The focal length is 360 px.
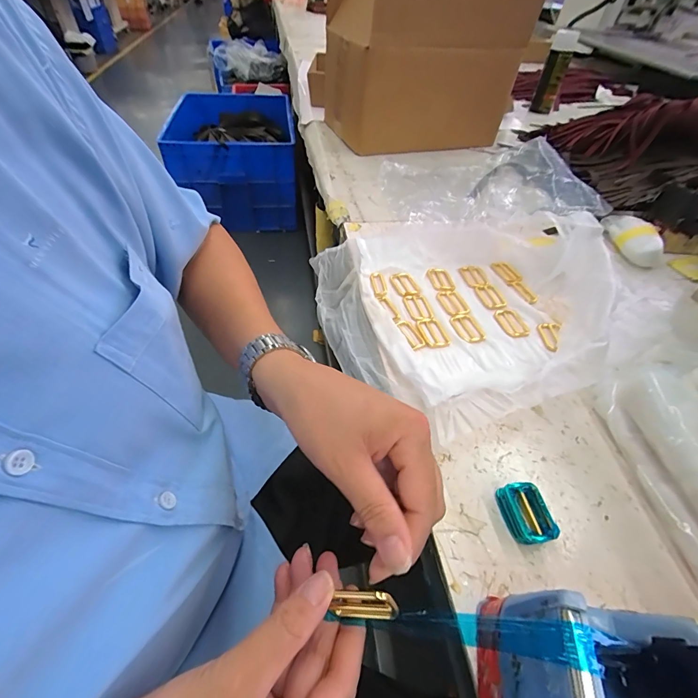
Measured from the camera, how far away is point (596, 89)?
1.26 meters

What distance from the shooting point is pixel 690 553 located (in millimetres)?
286

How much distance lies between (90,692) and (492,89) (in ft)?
3.87

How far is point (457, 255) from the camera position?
532mm

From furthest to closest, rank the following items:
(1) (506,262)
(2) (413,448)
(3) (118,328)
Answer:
(1) (506,262) → (2) (413,448) → (3) (118,328)

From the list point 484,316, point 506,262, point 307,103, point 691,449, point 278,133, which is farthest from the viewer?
point 278,133

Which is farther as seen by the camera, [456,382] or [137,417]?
[456,382]

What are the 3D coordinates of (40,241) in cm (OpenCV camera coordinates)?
(-14.6, -5.1, 16.8)

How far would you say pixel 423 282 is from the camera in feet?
1.67

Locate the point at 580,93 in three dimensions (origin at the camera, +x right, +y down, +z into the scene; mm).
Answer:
(829, -913, 1313)

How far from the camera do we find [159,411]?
0.731 ft

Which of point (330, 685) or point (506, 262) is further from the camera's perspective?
point (506, 262)

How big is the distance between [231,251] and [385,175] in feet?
1.54

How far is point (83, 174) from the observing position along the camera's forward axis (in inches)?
7.76

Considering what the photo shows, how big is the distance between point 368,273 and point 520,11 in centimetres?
55.3

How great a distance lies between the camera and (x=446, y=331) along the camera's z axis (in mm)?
444

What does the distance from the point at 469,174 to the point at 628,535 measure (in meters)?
0.69

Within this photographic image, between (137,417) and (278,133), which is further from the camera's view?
(278,133)

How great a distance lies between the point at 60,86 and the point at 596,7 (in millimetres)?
2767

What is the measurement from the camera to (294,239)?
1.94 m

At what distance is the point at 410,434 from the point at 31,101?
25.9cm

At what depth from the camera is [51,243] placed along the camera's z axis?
17.3 centimetres

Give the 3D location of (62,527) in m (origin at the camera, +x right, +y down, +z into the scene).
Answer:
(-0.138, 0.086, 0.173)
